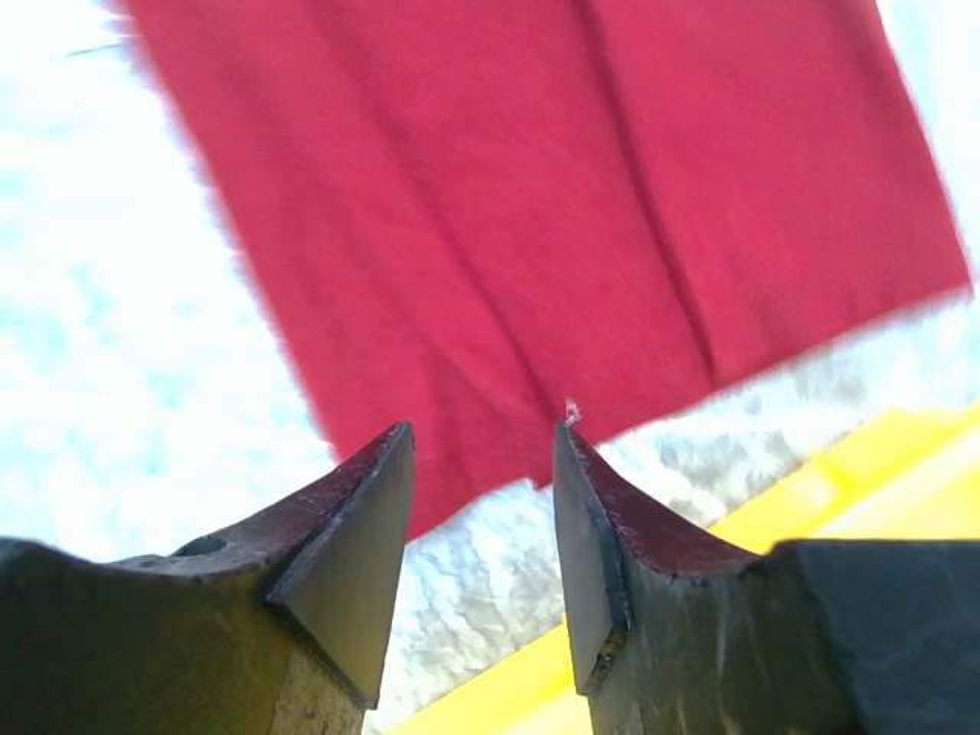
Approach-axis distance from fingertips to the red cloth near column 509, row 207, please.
It's 11.8 cm.
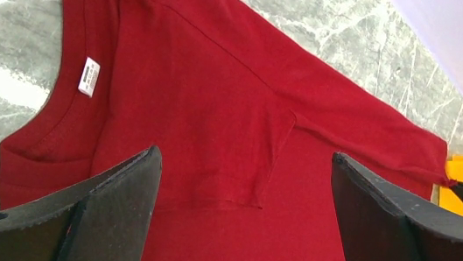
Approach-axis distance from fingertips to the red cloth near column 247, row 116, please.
It's 15.3 cm.
